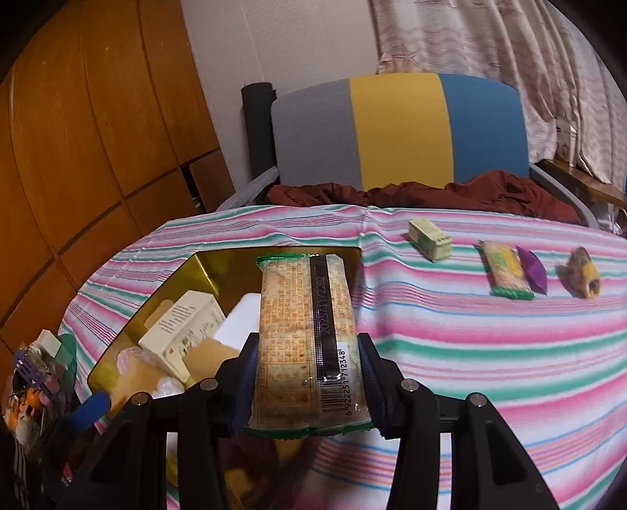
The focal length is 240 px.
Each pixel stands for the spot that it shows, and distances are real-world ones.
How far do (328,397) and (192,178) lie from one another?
1322 millimetres

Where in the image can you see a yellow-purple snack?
(584, 277)

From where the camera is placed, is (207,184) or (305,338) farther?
(207,184)

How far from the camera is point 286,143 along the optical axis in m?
0.950

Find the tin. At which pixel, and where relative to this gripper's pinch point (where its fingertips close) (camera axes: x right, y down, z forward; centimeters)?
(204, 271), offset (-17.5, -4.1, 25.1)

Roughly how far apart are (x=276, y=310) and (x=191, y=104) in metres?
1.475

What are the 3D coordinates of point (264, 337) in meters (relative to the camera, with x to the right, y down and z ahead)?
(-0.020, 0.030, 0.110)

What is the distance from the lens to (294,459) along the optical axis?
0.149 meters

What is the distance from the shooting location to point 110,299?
1.433 feet

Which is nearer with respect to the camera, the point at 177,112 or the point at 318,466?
the point at 318,466

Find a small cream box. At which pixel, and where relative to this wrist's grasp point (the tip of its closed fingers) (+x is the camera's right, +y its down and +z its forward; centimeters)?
[429,239], offset (15.8, -8.1, 15.5)

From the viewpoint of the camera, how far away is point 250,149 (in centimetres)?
110.1

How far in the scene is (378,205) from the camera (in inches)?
18.54

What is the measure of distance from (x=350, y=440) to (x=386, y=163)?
0.921 meters

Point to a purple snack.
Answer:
(533, 273)

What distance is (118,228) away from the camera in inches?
29.73

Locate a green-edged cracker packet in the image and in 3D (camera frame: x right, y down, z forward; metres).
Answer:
[306, 337], at (-0.001, 0.030, 0.109)

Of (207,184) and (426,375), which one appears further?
(207,184)

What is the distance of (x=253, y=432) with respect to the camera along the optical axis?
3.33 inches

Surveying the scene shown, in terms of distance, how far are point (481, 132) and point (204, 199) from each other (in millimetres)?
1379

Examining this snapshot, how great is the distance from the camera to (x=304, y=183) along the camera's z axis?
1.003 m

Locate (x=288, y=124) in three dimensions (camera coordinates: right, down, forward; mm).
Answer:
(-84, -657, 908)
